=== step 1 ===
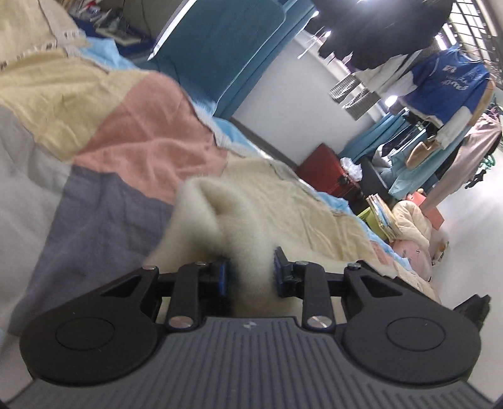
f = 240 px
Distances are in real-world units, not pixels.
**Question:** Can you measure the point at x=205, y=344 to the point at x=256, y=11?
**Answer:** 107.2 cm.

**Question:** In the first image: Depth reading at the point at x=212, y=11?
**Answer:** 74.9 cm.

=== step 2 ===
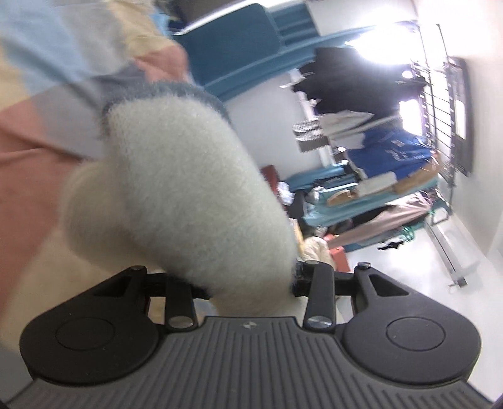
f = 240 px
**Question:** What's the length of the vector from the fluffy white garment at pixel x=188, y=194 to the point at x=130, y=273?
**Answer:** 4.3 cm.

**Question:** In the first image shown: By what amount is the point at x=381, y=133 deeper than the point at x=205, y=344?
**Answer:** 180.3 cm.

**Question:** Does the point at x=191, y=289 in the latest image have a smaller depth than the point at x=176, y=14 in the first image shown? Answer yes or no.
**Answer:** Yes.

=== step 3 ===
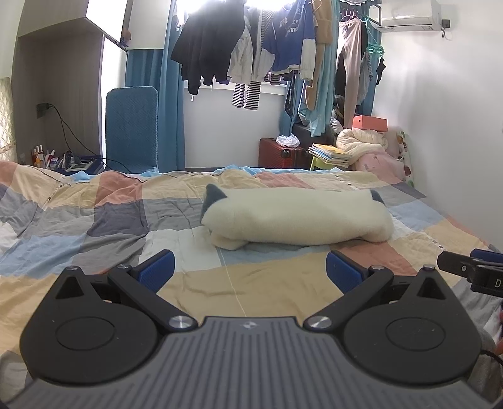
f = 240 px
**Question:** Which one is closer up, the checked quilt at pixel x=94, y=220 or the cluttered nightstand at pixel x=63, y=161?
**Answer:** The checked quilt.

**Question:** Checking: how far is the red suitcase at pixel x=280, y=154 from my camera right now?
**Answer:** 223.8 cm.

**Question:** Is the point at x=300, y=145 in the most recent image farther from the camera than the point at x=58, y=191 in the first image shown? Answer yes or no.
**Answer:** Yes.

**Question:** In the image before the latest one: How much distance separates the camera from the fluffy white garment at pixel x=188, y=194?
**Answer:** 8.4 cm.

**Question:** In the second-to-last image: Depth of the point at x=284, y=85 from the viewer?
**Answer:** 210.1 cm.

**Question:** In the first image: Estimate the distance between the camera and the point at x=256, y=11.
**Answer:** 75.8 cm.

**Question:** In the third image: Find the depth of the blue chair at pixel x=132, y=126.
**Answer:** 135.1 cm.

